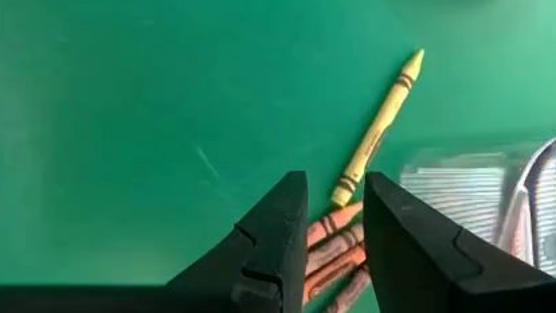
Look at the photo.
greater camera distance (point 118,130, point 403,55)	Point 403,55.
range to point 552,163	25.0 centimetres.
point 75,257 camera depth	19.2 centimetres.
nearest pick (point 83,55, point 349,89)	Point 83,55.
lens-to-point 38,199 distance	18.7 centimetres.
